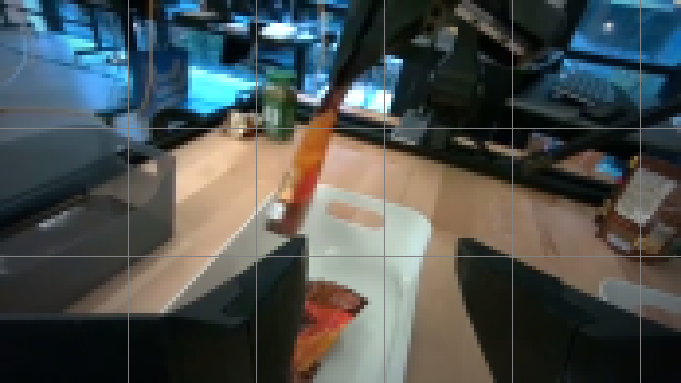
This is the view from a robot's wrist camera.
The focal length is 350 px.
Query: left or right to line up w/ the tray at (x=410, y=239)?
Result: right
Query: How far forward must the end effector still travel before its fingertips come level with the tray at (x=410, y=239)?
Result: 190 mm
